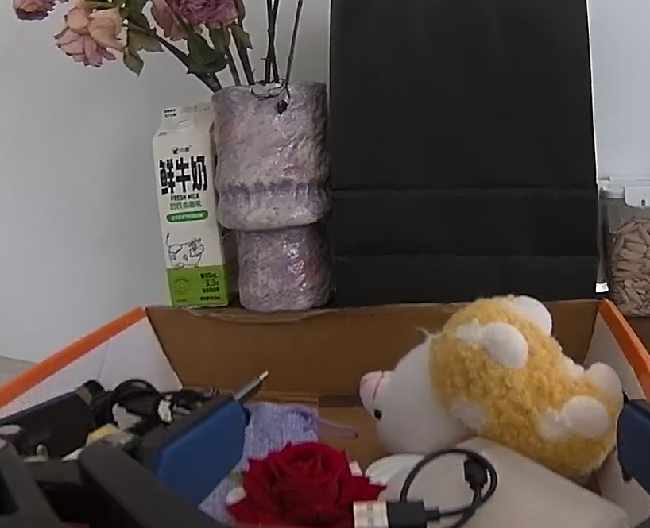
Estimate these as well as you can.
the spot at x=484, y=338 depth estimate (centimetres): 24.7
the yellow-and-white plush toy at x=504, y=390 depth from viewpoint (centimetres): 24.4
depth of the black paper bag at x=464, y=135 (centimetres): 52.4
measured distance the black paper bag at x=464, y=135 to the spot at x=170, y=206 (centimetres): 34.3
